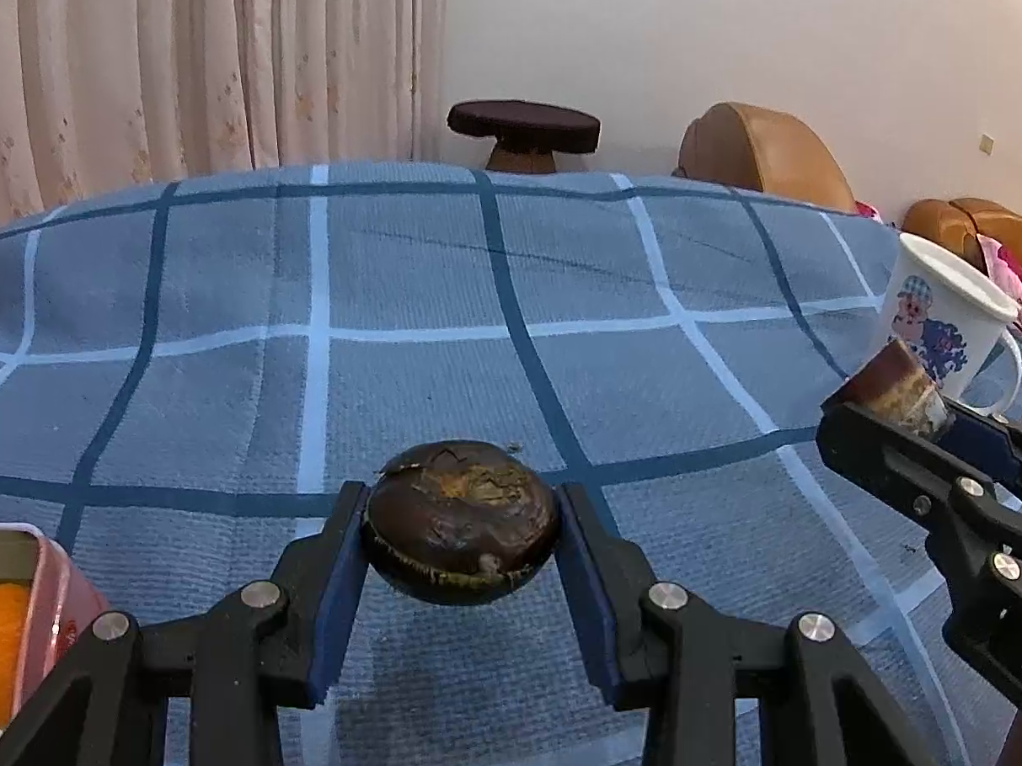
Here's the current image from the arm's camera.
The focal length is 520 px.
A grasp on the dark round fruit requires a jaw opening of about 4.1 cm.
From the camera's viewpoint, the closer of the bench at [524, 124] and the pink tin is the pink tin.
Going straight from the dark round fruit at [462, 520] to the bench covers 195.9 cm.
